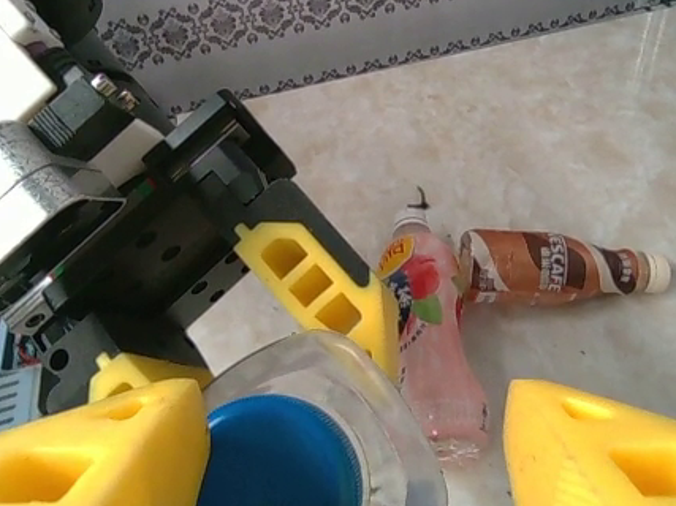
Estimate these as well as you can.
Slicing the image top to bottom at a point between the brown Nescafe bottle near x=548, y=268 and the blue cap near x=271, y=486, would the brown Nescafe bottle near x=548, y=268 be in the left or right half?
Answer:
right
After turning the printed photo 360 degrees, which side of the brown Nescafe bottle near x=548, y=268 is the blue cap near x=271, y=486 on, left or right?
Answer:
left
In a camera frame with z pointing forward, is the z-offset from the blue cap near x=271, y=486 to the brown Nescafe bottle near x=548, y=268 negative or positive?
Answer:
positive
